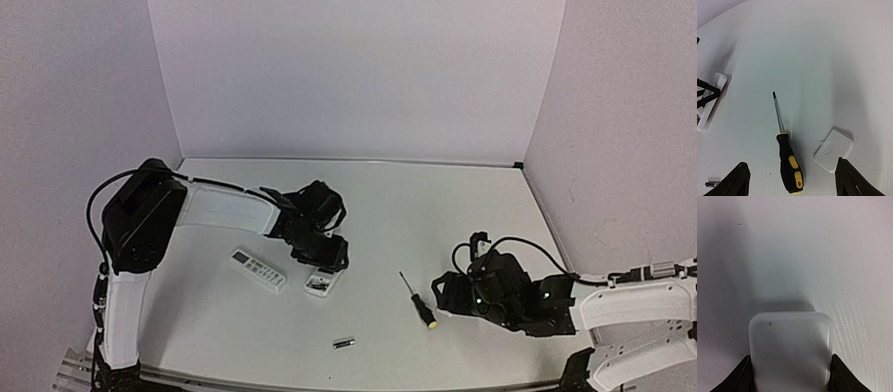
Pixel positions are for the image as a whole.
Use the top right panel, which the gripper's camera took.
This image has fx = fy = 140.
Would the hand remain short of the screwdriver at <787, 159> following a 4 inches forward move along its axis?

No.

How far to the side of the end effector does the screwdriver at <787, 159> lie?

0.2 inches to the left.

